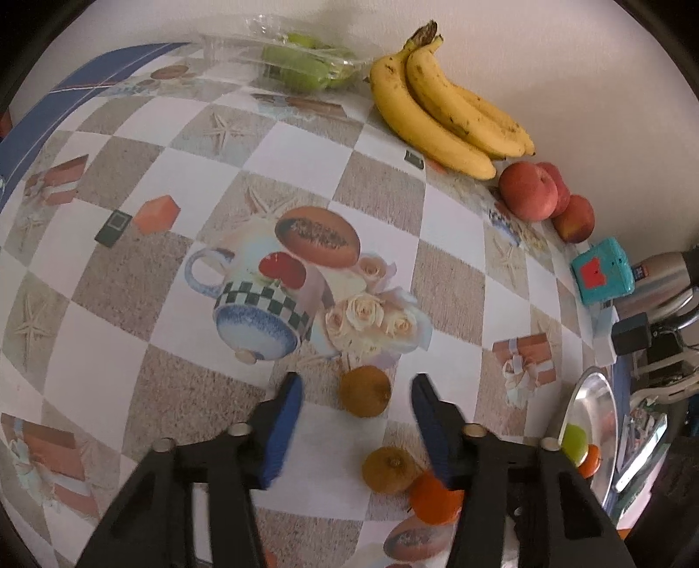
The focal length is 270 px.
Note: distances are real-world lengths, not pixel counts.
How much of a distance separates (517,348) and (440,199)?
0.465 feet

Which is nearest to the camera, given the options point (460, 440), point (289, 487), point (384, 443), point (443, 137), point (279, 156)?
point (460, 440)

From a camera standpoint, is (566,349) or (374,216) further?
(566,349)

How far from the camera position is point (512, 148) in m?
0.208

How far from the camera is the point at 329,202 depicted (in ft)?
0.546

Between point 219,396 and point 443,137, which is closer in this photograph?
point 219,396

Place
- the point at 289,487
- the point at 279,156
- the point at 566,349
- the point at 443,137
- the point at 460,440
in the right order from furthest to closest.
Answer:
the point at 566,349 > the point at 443,137 > the point at 279,156 > the point at 289,487 > the point at 460,440

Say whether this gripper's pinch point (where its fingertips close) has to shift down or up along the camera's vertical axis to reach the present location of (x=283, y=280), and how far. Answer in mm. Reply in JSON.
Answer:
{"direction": "up", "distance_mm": 49}

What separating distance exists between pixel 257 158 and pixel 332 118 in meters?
0.093

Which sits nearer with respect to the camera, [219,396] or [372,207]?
[219,396]

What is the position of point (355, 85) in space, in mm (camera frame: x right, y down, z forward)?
(2, -267, 241)

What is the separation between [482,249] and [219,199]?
0.669 feet

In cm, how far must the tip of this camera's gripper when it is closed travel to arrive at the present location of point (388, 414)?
3.2

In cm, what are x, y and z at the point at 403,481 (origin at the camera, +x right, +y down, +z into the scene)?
(2.4, 8.3, 10.8)

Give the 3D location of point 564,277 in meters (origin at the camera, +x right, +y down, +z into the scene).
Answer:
(0.276, -0.039, 0.272)

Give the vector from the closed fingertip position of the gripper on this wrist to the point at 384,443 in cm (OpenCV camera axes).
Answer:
(1.7, 4.0, 0.3)

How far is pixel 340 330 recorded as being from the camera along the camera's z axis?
144 millimetres

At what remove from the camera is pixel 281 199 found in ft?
0.508

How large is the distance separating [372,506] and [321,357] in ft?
0.294

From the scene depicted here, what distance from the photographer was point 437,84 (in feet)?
0.577

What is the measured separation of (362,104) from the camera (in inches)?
9.08

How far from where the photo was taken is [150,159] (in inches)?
4.99

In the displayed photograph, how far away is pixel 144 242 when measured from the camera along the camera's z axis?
0.116 m

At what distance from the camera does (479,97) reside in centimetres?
20.7

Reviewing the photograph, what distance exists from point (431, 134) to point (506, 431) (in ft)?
0.863

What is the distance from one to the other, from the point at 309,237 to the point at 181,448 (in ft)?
0.422

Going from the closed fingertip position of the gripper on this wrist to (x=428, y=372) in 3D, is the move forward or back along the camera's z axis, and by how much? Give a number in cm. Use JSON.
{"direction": "forward", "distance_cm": 2.5}
